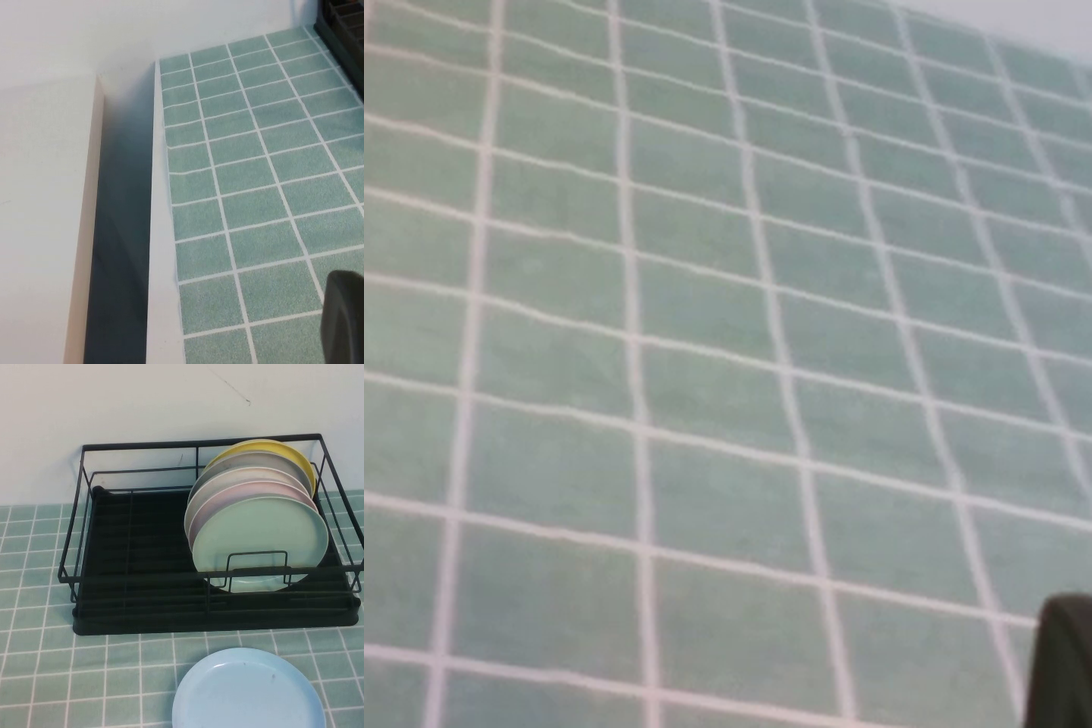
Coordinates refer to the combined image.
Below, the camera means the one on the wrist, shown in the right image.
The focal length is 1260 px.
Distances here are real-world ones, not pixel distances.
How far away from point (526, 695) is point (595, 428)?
0.260 ft

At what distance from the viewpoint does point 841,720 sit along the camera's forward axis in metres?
0.284

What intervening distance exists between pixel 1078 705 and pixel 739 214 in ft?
1.044

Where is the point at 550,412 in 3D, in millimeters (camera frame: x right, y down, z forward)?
(-44, 12, 312)

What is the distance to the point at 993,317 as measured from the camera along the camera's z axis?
42.6cm

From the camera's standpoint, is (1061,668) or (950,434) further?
(950,434)

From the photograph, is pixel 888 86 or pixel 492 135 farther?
pixel 888 86

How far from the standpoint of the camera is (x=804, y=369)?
36.6cm

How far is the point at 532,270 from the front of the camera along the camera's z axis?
13.69 inches

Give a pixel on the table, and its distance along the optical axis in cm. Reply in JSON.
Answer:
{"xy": [647, 365], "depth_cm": 33.9}

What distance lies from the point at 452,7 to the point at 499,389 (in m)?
0.181

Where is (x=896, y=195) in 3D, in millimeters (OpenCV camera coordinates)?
(60, -60, 457)

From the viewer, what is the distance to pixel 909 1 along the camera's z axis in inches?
22.59

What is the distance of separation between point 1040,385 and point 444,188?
0.639 ft

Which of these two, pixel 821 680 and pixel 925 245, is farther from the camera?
pixel 925 245

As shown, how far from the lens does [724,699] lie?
27.4 centimetres

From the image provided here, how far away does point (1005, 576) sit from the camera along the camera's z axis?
1.113ft

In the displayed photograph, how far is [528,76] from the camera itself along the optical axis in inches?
16.46
